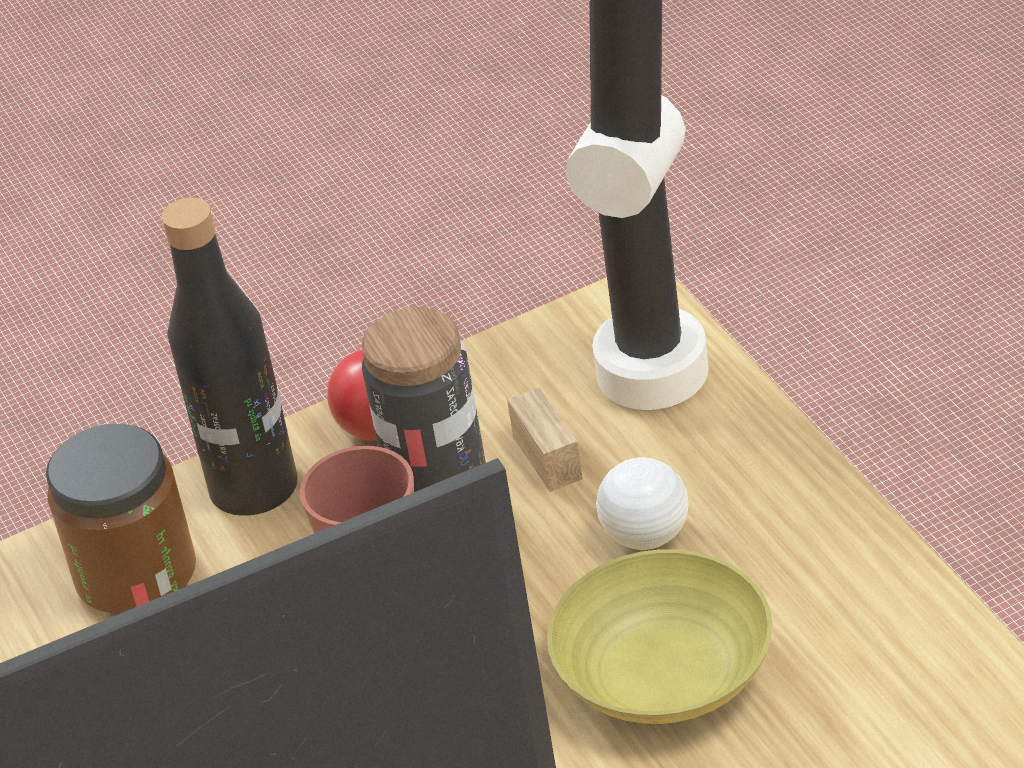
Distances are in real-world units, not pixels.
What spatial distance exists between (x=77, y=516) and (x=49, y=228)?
140.2 cm

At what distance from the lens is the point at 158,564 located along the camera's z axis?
1883 millimetres

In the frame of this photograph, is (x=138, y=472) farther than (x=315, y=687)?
Yes

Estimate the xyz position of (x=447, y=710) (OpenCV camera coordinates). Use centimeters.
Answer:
(-2.9, 14.8, 136.0)

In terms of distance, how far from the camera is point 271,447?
1935 mm

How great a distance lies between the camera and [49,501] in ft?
6.15

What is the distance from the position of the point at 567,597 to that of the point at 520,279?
49.54 inches

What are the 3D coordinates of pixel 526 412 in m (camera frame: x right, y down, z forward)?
(0.009, 0.019, 1.954)

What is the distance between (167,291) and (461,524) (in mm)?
1855

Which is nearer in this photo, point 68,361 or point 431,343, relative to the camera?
point 431,343

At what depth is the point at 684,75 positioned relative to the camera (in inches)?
129.22

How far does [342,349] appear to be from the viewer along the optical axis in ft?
9.87

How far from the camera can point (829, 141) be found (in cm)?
316.4

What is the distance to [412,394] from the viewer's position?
6.006ft

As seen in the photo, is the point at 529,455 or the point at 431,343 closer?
the point at 431,343

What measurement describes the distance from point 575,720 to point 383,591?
51.9cm

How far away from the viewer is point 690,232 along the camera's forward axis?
3.08 m

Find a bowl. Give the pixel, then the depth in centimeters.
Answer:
(660, 635), 183.3 centimeters

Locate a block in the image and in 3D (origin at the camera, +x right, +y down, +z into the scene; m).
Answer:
(545, 439), at (0.022, 0.036, 1.932)
